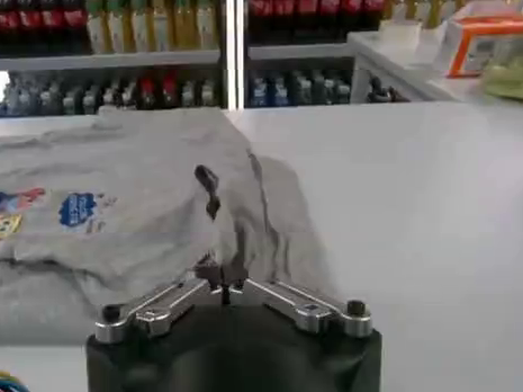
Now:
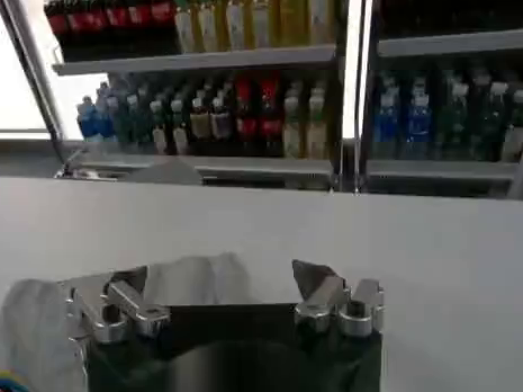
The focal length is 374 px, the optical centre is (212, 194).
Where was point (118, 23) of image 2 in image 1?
[32, 24]
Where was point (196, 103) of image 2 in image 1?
[107, 98]
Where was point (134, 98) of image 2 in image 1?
[46, 95]
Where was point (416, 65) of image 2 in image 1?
[276, 67]
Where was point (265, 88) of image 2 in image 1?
[166, 85]
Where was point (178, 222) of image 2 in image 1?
[147, 127]
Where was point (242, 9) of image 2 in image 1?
[145, 19]
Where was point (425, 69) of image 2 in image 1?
[282, 71]
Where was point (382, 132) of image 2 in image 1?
hidden
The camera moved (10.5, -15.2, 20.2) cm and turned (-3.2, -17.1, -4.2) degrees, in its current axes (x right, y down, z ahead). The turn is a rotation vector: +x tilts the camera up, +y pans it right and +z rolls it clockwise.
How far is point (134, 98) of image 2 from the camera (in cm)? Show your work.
Match in image 1: (46, 95)
Lens distortion: small
Corrected for the turn = (46, 95) rotated by (3.2, 17.1, 4.2) degrees = (173, 74)
Disparity in x = 173 - 134 = 39 px
Pixels from centre = 173 - 212 = -39 px
Depth = (focal length * move right - pixels from centre * move ahead) / disparity = (374 * 10.5 - (-39) * 20.2) / 39 = (3927 - (-787.8)) / 39 = 4714.8 / 39 = 120.9 cm
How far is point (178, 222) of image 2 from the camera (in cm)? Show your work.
Match in image 1: (147, 127)
Lens distortion: small
Corrected for the turn = (147, 127) rotated by (3.2, 17.1, 4.2) degrees = (265, 105)
Disparity in y = 105 - 222 = -117 px
Pixels from centre = 105 - 194 = -89 px
Depth = (focal length * move down - pixels from centre * move ahead) / disparity = (374 * (-15.2) - (-89) * 20.2) / (-117) = (-5684.8 - (-1797.8)) / (-117) = -3887 / (-117) = 33.2 cm
